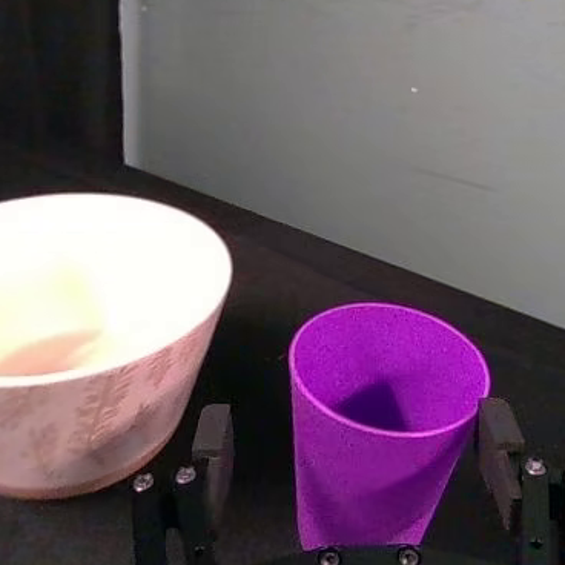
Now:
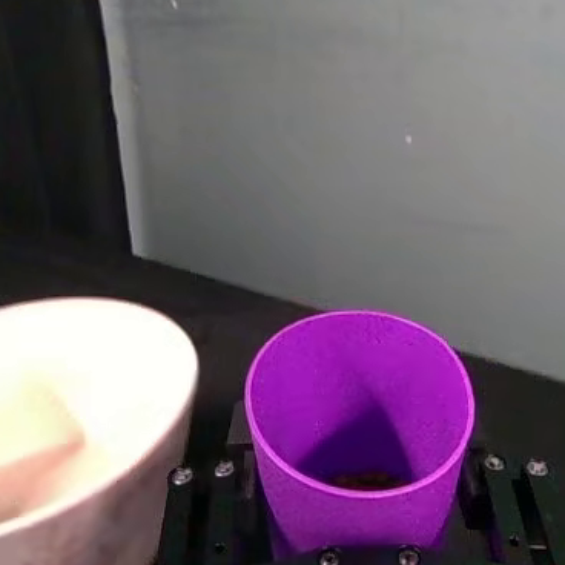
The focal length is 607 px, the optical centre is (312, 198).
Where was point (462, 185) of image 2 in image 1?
[461, 139]
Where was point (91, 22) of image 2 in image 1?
out of view
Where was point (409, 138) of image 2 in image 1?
[415, 91]
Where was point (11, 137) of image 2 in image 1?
[13, 43]
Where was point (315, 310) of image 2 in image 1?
[319, 237]
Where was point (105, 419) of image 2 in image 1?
[126, 309]
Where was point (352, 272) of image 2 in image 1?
[342, 214]
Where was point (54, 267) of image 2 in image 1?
[63, 172]
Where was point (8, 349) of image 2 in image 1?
[42, 233]
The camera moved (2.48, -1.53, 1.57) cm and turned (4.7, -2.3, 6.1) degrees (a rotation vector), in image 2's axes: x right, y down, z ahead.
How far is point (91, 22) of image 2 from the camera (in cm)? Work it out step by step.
In image 1: out of view, so can't triangulate
Estimated depth ≈ 78.8 cm
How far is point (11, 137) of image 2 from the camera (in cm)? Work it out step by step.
In image 1: (13, 43)
Lens distortion: small
Without the rotation = (13, 43) rotated by (-4.7, 2.3, -6.1) degrees = (35, 127)
Shift in x = 35 − 11 = 24 px
Pixels from centre = 35 − 312 = -277 px
Depth = (focal length × move right − pixels from centre × move ahead) / shift = (607 × 2.48 − (-277) × 1.57) / 24 = (1505.36 − (-434.89)) / 24 = 1940.25 / 24 = 80.8 cm
